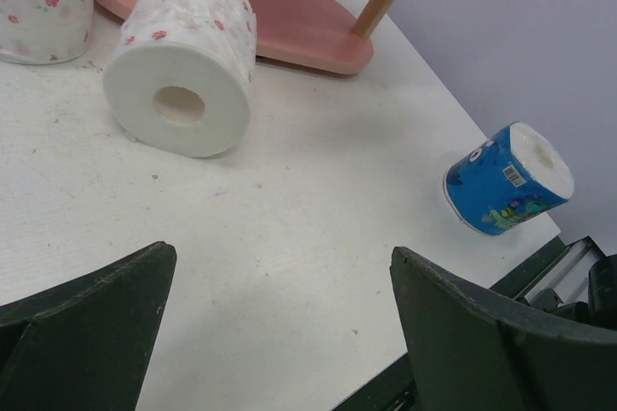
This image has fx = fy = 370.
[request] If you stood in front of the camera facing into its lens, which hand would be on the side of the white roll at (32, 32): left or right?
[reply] Right
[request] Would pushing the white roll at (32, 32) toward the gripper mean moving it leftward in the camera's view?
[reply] No
